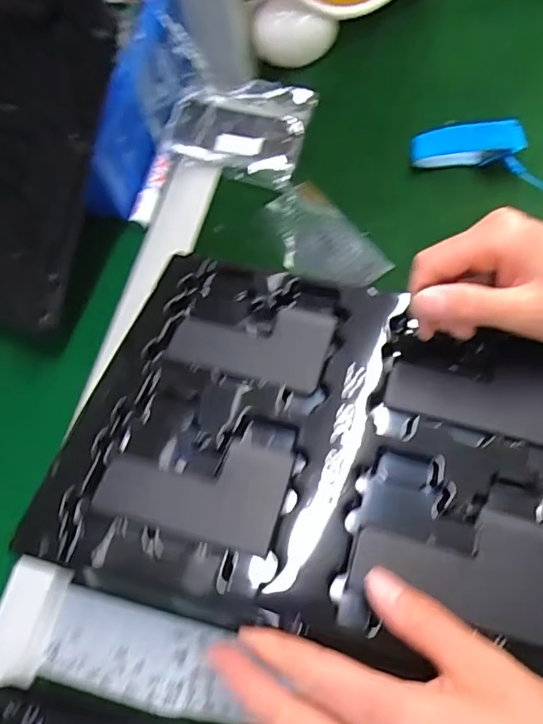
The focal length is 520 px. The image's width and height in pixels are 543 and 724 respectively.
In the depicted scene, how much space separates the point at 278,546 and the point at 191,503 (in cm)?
5.0

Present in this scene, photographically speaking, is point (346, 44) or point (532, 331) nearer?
point (532, 331)

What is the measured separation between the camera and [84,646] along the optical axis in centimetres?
32.1

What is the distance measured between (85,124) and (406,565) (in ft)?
1.093

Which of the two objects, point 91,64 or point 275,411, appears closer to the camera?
point 275,411

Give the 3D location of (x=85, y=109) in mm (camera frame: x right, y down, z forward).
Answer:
(-119, -162, 347)

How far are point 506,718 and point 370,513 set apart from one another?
0.106 metres

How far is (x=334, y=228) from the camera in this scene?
409 millimetres

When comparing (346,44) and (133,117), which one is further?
(346,44)

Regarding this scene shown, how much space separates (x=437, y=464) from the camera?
271 mm

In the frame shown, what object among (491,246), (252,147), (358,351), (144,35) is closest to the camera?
(491,246)

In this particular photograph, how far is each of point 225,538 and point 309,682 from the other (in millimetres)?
77

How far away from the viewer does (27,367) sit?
0.445 meters

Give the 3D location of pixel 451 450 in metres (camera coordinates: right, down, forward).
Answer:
(0.098, 0.048, 0.275)

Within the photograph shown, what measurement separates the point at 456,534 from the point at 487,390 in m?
0.091

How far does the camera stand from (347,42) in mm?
474

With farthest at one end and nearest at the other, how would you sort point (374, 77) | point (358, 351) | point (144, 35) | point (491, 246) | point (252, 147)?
point (374, 77) → point (252, 147) → point (144, 35) → point (358, 351) → point (491, 246)

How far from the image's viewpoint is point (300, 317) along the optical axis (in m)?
0.335

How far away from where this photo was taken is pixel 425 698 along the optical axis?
7.48 inches

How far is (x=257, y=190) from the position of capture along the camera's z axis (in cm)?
43.0

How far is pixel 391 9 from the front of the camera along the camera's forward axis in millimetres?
473

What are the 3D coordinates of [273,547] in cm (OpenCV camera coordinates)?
(0.1, 9.5, 25.8)

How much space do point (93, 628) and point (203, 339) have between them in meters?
0.198
